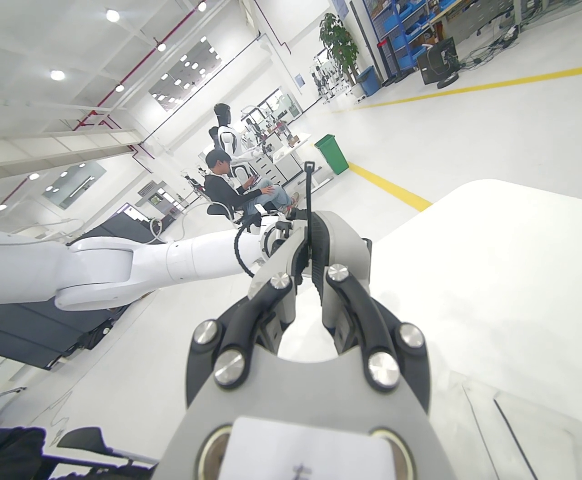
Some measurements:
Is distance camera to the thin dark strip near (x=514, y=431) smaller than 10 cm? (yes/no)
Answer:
No
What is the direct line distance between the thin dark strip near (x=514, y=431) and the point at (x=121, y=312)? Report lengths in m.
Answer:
5.35 m
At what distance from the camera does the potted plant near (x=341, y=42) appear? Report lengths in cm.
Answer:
413 cm
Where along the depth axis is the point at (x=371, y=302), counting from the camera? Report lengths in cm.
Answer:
8 cm
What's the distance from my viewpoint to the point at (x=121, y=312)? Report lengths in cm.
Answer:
379 cm
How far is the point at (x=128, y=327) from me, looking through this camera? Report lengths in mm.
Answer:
3138 mm
